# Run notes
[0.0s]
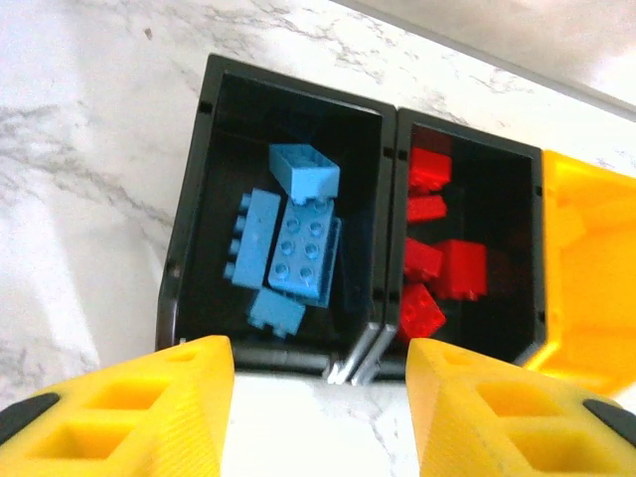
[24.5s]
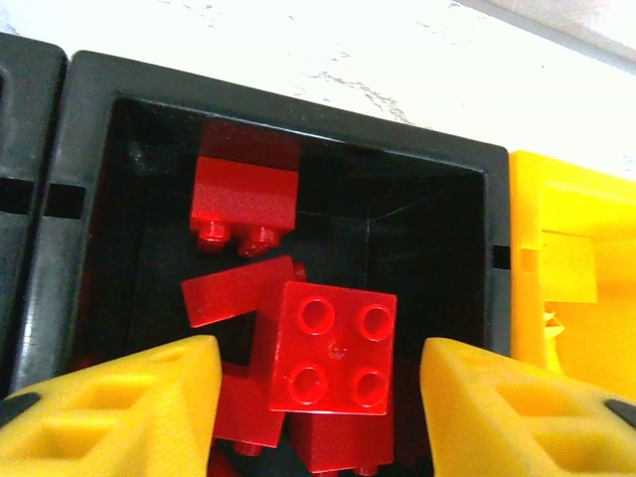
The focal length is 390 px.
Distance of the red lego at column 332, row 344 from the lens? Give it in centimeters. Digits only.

10

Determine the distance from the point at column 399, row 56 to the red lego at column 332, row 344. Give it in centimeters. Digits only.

17

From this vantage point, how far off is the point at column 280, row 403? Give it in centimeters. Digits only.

9

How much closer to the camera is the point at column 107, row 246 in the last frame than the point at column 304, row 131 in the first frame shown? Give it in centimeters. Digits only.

18

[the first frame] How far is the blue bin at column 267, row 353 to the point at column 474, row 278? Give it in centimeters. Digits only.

17

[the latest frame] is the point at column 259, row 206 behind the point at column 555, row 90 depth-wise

No.

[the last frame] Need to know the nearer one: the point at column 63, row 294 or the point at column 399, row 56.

point at column 63, row 294

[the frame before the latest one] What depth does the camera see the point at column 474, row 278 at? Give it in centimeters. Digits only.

30

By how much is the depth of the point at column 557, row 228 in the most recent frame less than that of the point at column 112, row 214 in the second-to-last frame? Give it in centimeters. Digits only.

9

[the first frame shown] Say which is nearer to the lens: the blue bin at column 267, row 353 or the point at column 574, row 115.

blue bin at column 267, row 353

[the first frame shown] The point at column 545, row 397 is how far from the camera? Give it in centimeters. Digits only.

6

